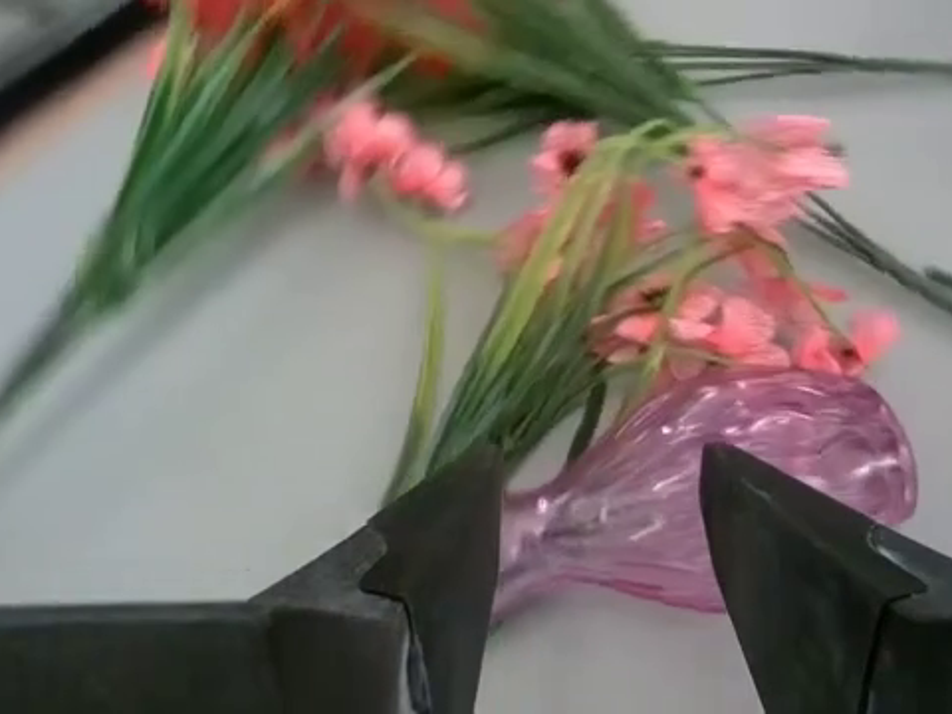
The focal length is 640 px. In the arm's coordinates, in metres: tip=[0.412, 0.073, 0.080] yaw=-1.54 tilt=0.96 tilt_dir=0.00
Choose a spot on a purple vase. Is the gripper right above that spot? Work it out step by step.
Purple vase: pixel (603, 528)
Where the gripper would land: (582, 550)
Error right in the image ≈ 0.005 m
Error up in the image ≈ 0.004 m
Image right, in the arm's axes = (cos(yaw), sin(yaw)) = (cos(-1.54), sin(-1.54)) = (0.031, -1.000)
Image up, in the arm's axes = (-sin(yaw), cos(yaw)) = (1.000, 0.031)
Move = error right × image right + error up × image up = 0.005 × (0.031, -1.000) + 0.004 × (1.000, 0.031) = (0.004, -0.005) m
Goal = tip + move = (0.412, 0.073) + (0.004, -0.005) = (0.416, 0.068) m
Length of the move = √(0.004² + (-0.005)²) = 0.006 m
Lined up (within 0.02 m)? 0.006 < 0.02, so yes
